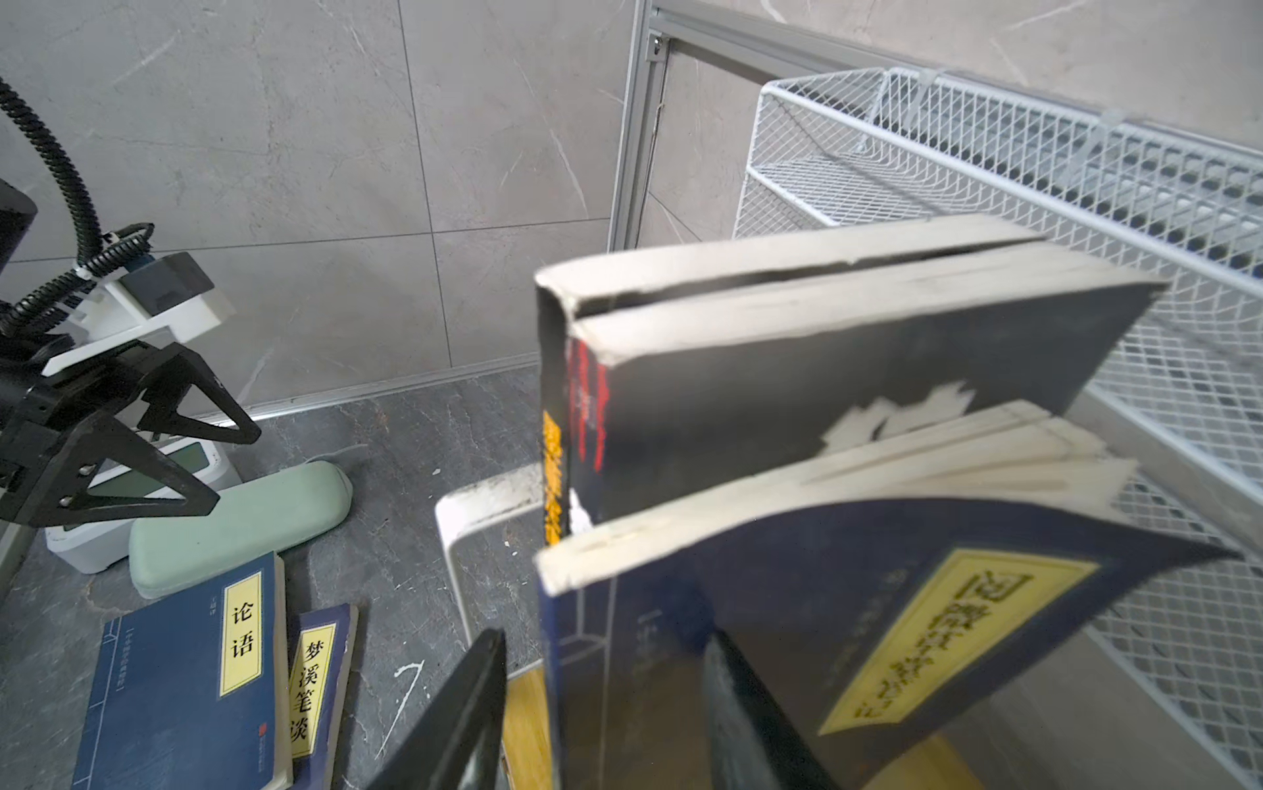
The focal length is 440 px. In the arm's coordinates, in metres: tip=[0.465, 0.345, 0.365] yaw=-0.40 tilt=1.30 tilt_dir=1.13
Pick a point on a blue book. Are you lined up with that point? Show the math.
Blue book: pixel (186, 725)
Spot straight below the gripper: (597, 649)
Error right in the picture ≈ -0.263 m
Error up in the picture ≈ 0.057 m (as if seen from straight overhead; perspective puts the point's pixel below the landing spot)
Picture right, in the arm's axes = (cos(yaw), sin(yaw)) = (cos(-0.40), sin(-0.40)) = (0.921, -0.389)
Picture up, in the arm's axes = (-sin(yaw), cos(yaw)) = (0.389, 0.921)
Move = error right × picture right + error up × picture up = -0.263 × (0.921, -0.389) + 0.057 × (0.389, 0.921) = (-0.220, 0.155) m
Target = tip + move = (0.465, 0.345) + (-0.220, 0.155) = (0.245, 0.500) m
Distance to move = √((-0.220)² + 0.155²) = 0.269 m
Lined up (within 0.02 m)? 0.269 ≥ 0.02, so no
